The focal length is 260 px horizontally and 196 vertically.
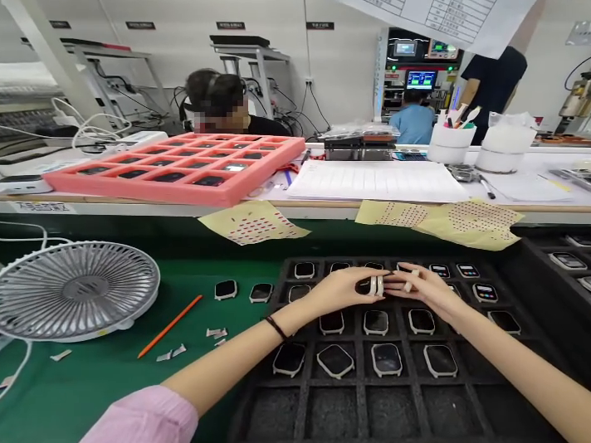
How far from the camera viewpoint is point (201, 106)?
1.017 m

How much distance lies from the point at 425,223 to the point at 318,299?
0.769 feet

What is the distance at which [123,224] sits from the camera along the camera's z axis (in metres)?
1.269

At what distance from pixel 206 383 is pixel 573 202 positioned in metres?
0.596

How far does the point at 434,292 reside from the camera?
0.361 meters

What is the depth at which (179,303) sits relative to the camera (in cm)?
55.8

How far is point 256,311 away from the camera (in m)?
0.517

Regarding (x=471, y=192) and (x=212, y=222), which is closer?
(x=471, y=192)

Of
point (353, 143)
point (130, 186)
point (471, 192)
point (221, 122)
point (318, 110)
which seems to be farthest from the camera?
point (318, 110)

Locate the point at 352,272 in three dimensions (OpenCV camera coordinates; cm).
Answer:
(9.1, 10.5, 40.5)

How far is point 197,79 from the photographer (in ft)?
3.248

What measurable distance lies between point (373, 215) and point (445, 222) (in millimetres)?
124

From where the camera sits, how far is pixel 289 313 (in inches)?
14.73

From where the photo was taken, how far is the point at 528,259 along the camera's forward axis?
40.1cm

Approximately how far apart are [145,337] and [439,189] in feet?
1.907

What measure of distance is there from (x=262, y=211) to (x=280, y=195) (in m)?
0.047

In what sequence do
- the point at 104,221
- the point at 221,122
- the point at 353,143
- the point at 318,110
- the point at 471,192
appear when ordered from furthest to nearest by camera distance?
the point at 318,110 → the point at 104,221 → the point at 221,122 → the point at 353,143 → the point at 471,192

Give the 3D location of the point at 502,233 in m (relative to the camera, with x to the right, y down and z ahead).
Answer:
(0.360, 0.029, 0.399)

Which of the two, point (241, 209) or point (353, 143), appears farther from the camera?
point (353, 143)

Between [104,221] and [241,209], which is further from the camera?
[104,221]

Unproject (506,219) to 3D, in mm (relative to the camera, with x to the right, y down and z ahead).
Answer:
(348, -3, 375)

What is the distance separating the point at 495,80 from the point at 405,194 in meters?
1.932

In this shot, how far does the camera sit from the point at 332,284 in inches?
15.54
